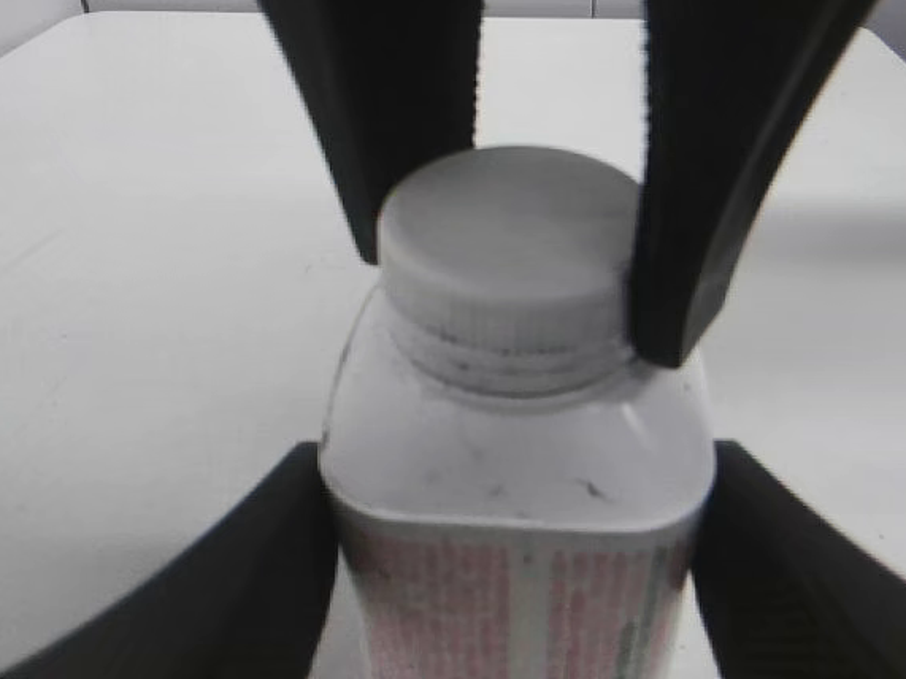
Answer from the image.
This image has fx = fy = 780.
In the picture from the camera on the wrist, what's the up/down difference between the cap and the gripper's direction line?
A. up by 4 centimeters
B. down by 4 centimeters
A

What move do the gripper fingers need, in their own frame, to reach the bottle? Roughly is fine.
right by 0 centimeters, then up by 2 centimeters, then back by 2 centimeters

